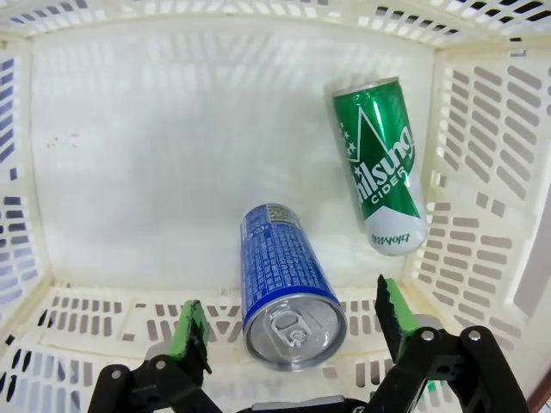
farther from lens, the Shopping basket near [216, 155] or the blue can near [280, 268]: Shopping basket
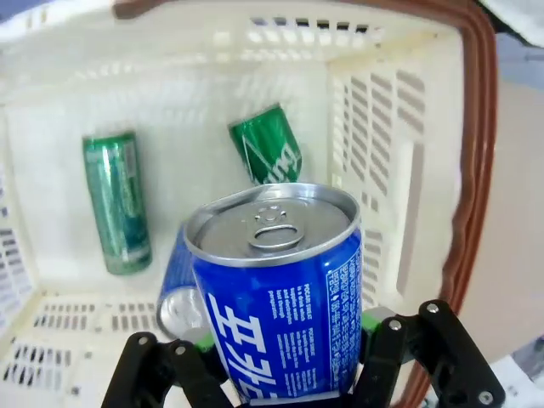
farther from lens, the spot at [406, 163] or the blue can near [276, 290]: spot at [406, 163]
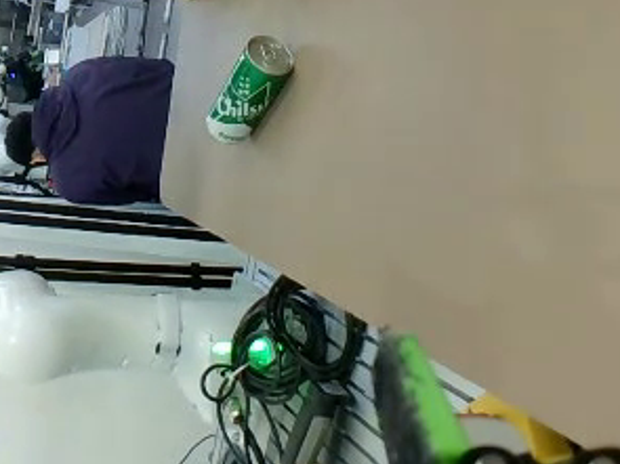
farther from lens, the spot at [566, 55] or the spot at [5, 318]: spot at [5, 318]
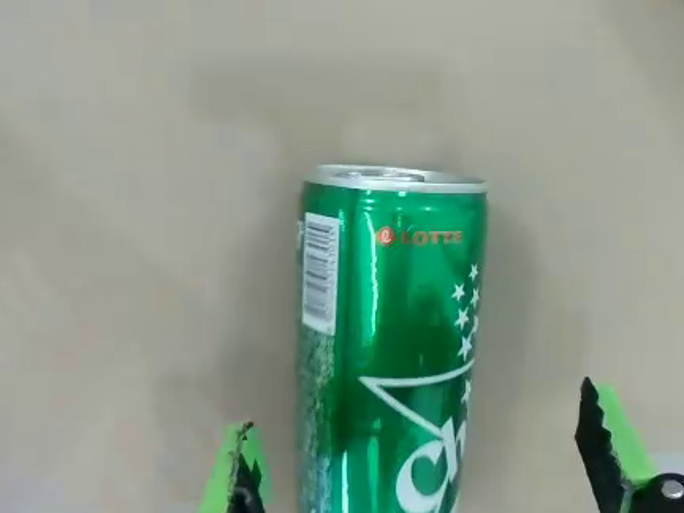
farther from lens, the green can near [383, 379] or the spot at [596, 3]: spot at [596, 3]
